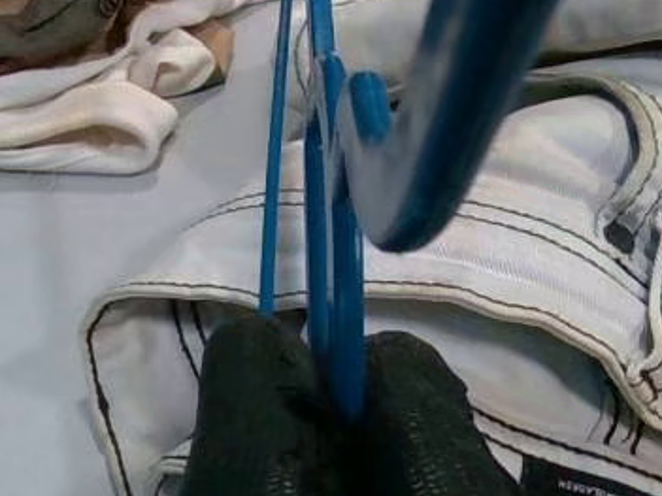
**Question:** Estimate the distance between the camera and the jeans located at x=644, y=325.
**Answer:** approx. 179 millimeters

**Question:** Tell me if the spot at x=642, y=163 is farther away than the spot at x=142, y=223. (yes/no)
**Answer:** no

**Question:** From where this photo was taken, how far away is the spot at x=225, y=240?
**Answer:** approx. 183 millimeters

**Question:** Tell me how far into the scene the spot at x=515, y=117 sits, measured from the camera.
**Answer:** approx. 215 millimeters

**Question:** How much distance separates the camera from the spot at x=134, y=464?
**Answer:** approx. 180 millimeters

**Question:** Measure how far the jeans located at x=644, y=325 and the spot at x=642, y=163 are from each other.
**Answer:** approx. 44 millimeters

